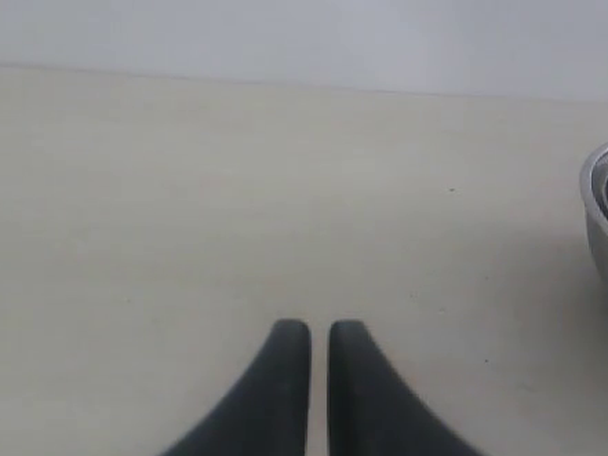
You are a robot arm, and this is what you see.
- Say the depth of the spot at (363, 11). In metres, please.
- 0.618 metres, roughly.
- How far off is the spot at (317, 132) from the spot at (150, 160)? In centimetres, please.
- Best guess: 14.6 centimetres.
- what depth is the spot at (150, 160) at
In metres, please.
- Maybe 0.526 metres.
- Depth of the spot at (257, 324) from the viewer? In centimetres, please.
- Close to 38.3 centimetres.
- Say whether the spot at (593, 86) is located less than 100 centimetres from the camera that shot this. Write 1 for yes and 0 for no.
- 1
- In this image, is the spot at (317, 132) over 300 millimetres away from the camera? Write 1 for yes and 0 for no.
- 1
